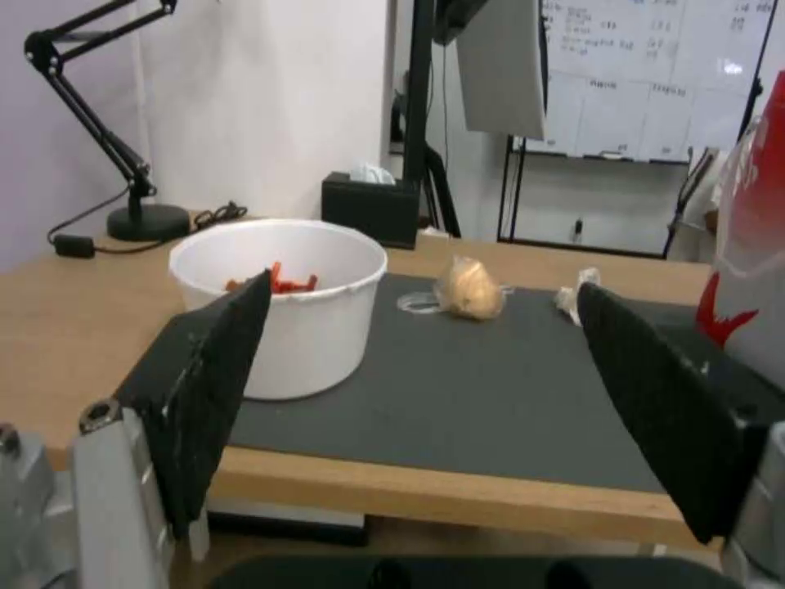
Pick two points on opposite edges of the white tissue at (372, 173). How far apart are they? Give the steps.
Physical size ≈ 8.9 cm
Edge pixels: (351, 171), (392, 176)
Apparent size = √((392 − 351)² + (176 − 171)²) = 41 px
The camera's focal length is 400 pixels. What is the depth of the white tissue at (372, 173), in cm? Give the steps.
Depth = focal length × physical size ÷ apparent size = 400 × 8.9 ÷ 41 = 86.8 cm
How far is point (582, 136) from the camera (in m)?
2.873
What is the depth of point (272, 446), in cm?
34.9
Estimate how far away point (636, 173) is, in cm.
306.7
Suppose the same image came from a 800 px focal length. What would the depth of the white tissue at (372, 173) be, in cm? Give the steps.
Depth = focal length × physical size ÷ apparent size = 800 × 8.9 ÷ 41 = 173.7 cm
